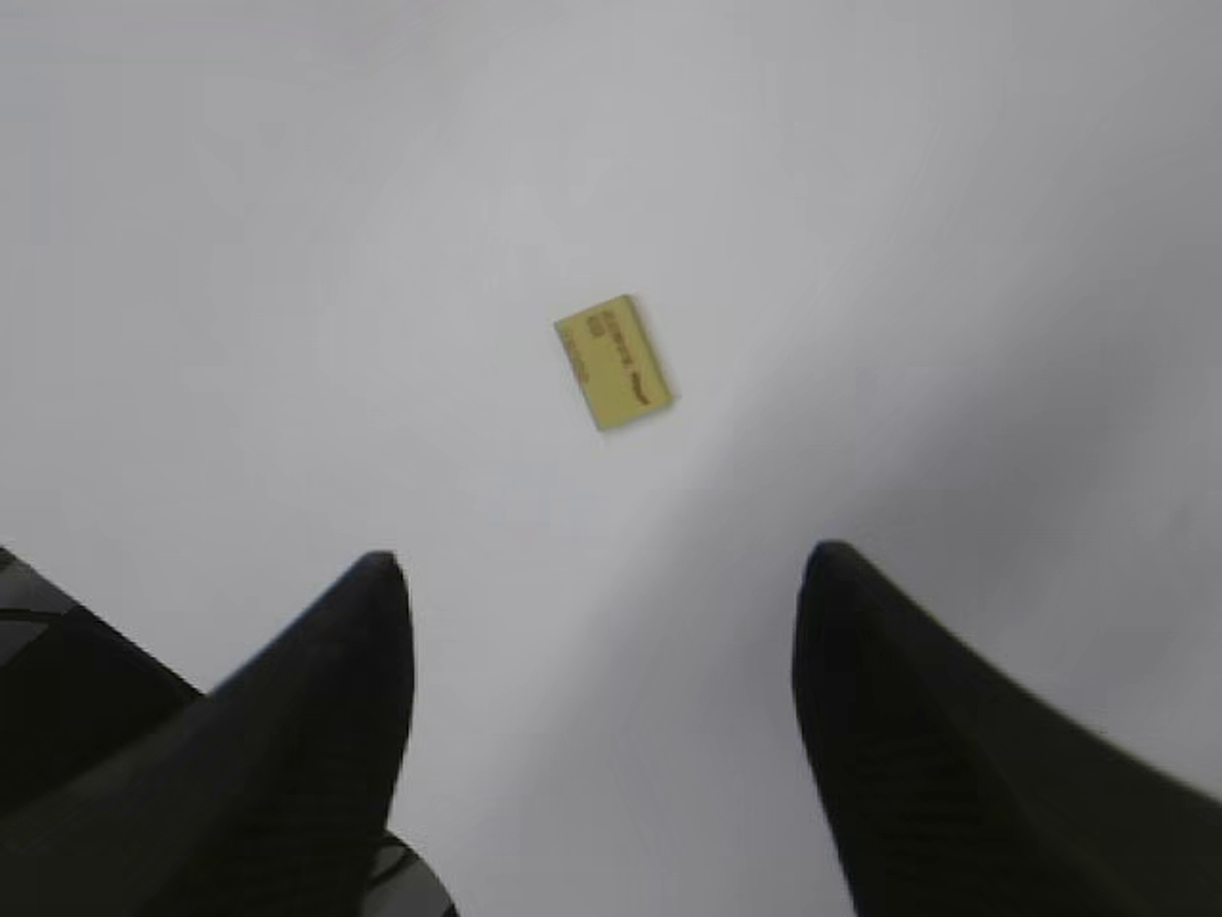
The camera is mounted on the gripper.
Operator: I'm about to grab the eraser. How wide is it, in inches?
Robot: 0.8 in
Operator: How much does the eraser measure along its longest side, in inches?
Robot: 1.2 in
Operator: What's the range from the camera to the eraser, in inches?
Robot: 9.5 in
